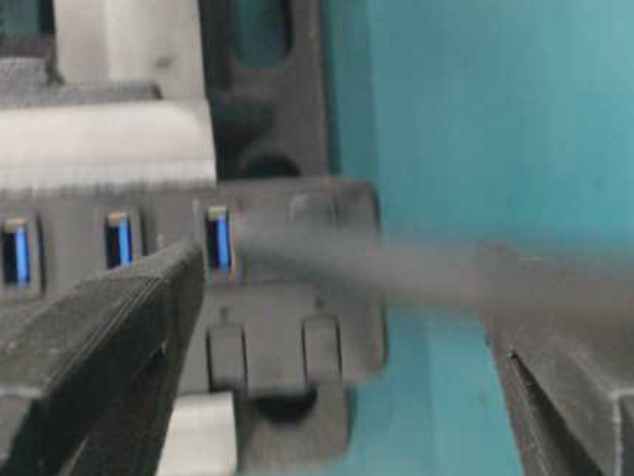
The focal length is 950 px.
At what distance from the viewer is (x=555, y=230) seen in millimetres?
271

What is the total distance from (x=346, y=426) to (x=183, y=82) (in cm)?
9.9

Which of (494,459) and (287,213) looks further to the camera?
(494,459)

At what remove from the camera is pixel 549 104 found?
0.27 m

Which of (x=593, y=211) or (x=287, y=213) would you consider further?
(x=593, y=211)

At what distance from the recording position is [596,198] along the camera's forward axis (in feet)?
0.89

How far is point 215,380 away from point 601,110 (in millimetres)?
141

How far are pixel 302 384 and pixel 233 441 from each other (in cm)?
1.9

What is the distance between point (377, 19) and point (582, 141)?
0.225 feet

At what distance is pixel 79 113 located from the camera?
0.668 feet

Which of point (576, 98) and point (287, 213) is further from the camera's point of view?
point (576, 98)

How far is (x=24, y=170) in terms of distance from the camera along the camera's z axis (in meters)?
0.20

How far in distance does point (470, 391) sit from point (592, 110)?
88 millimetres

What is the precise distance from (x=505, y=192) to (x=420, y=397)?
0.206ft

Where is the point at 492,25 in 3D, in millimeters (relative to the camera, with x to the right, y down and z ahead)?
(50, -61, 270)

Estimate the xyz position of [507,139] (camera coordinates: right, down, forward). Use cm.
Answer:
(5.4, -2.8, 27.0)

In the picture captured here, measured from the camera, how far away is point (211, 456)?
8.01 inches

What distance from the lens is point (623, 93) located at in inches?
10.76

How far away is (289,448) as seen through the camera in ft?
0.83

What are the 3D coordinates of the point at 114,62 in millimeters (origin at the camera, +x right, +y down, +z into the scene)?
(-48, -42, 230)

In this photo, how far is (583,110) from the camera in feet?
0.89
